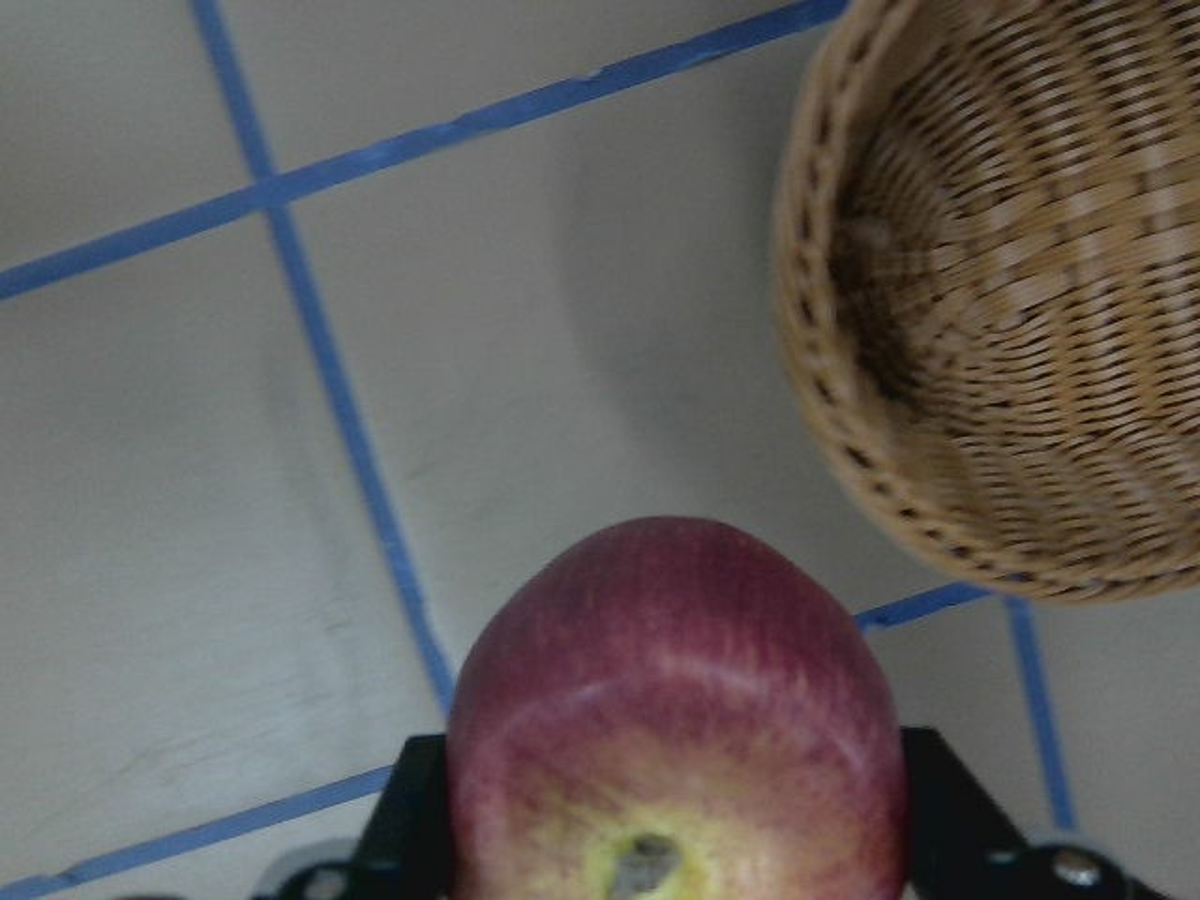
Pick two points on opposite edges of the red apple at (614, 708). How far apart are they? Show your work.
Actual span ≈ 6.7 cm
Endpoints: (452, 708), (893, 708)
Apparent span = 893 - 452 = 441 px
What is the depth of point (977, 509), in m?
0.310
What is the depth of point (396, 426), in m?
0.341
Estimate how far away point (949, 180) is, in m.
0.324
